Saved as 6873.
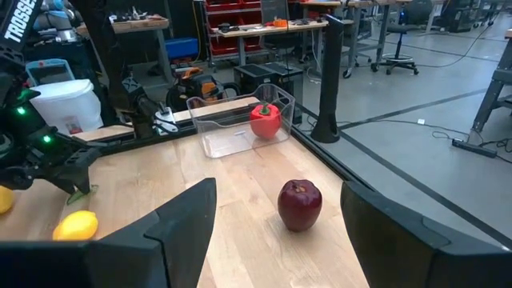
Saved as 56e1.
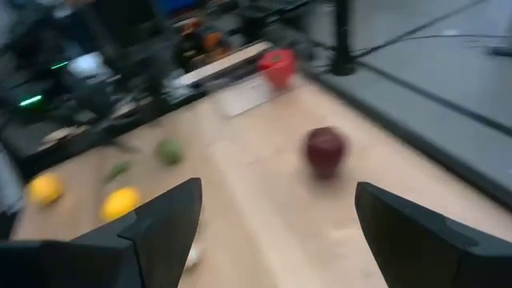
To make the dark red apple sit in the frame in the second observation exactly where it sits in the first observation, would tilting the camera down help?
No.
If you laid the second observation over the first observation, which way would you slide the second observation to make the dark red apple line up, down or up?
Down.
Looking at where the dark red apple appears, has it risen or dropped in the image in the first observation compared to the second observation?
Dropped.
